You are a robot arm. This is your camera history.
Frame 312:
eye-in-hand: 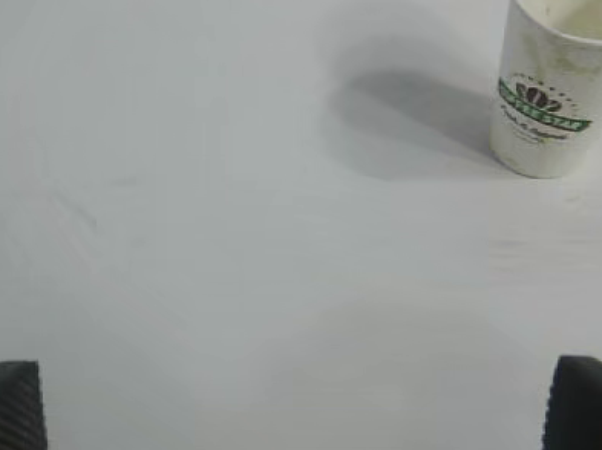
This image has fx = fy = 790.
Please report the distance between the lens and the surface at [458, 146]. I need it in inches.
18.9
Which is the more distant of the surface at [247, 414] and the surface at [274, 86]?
surface at [274, 86]
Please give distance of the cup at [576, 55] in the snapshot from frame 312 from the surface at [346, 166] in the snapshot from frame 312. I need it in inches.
5.9
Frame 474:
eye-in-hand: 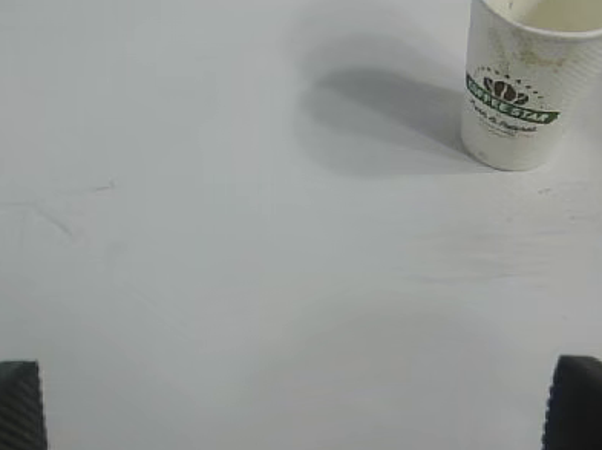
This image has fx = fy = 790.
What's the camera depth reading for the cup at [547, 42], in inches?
14.5
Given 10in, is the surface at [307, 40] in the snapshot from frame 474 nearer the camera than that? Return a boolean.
false
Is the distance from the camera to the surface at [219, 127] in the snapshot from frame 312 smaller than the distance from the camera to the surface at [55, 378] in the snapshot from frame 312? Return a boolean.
false
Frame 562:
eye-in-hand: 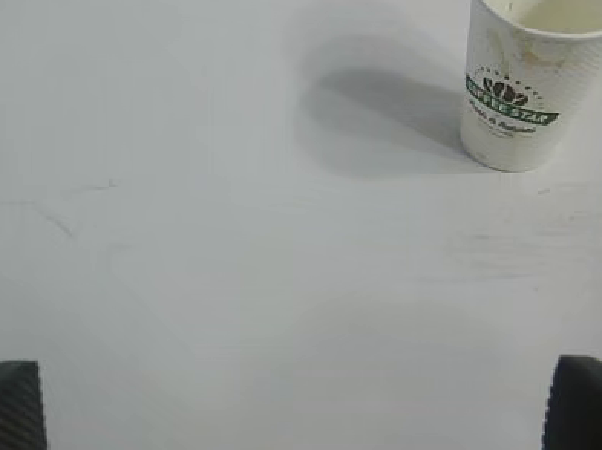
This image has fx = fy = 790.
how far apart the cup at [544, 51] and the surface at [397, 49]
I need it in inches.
6.6
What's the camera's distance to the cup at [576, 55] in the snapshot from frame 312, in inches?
14.6
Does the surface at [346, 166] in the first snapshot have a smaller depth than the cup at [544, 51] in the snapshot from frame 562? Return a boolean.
false
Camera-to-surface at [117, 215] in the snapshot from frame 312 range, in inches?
17.7
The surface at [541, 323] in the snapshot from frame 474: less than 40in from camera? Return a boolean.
true
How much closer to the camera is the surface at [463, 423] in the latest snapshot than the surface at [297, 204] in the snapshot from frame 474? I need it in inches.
3.2
